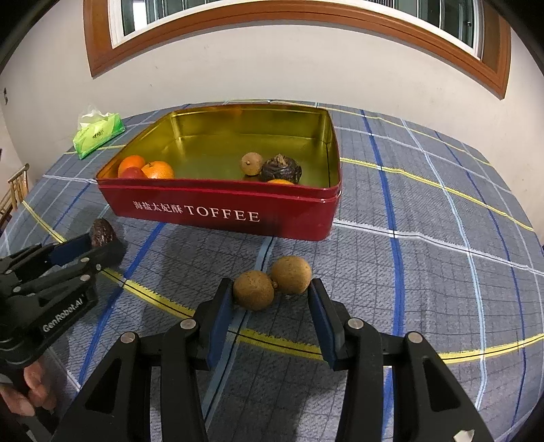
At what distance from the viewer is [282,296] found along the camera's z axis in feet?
0.44

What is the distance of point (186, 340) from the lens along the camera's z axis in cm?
6.7

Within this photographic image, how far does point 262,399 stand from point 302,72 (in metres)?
0.65

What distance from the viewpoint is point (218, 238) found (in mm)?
167

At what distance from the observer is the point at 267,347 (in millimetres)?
113

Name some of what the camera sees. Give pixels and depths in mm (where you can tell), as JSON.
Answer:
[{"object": "wooden chair", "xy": [17, 190]}, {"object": "tin", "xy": [221, 214], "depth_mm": 156}]

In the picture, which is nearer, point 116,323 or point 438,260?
point 116,323

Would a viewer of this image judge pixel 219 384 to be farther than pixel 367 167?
No

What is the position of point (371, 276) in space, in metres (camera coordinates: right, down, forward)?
(0.076, 0.034, 0.141)

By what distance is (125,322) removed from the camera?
0.12 meters

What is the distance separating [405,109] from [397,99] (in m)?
0.04

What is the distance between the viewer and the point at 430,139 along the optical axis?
32.5cm

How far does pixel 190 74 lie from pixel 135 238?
0.60 meters

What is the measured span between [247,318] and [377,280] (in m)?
0.10

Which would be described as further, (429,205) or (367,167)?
(367,167)

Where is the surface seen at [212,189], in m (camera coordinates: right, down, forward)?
(-0.040, -0.029, 0.139)

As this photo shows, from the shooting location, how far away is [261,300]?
0.11 metres

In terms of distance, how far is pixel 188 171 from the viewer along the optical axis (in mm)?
231
